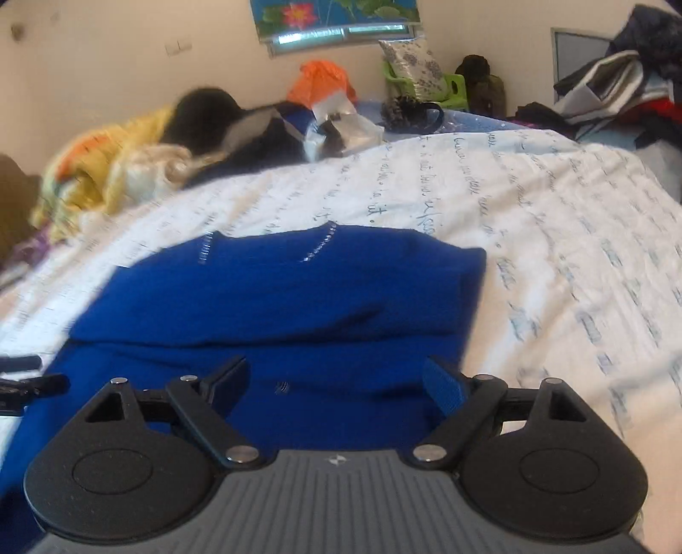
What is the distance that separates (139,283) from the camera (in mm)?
353

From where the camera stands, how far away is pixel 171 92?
1584 millimetres

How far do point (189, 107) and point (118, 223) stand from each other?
17.89 inches

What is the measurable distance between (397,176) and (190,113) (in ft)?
2.38

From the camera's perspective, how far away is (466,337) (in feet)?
0.64

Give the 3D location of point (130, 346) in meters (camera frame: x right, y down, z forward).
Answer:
(-0.202, 0.059, 0.259)

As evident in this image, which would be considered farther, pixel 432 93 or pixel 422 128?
pixel 432 93

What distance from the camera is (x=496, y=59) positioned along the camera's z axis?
5.917 feet

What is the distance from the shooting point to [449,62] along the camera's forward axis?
200.4 cm

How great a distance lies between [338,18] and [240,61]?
29.43 inches

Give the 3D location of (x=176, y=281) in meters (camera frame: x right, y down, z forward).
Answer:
(-0.187, -0.006, 0.338)

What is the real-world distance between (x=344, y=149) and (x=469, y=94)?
6.243 feet

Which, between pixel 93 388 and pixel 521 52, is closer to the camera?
pixel 93 388

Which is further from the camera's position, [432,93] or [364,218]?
[432,93]

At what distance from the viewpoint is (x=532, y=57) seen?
1482 mm

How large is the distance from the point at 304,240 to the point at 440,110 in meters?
0.68

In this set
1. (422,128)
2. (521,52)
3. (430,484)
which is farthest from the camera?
(521,52)

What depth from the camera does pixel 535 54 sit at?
1441mm

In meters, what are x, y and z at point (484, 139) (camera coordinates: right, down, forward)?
(0.279, -0.278, 0.509)

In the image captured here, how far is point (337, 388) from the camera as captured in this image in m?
0.19

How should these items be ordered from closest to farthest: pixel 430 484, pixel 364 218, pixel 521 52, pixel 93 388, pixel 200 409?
pixel 430 484
pixel 200 409
pixel 93 388
pixel 364 218
pixel 521 52

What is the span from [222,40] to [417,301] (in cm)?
221.1

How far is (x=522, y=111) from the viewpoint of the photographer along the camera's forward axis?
1.25m
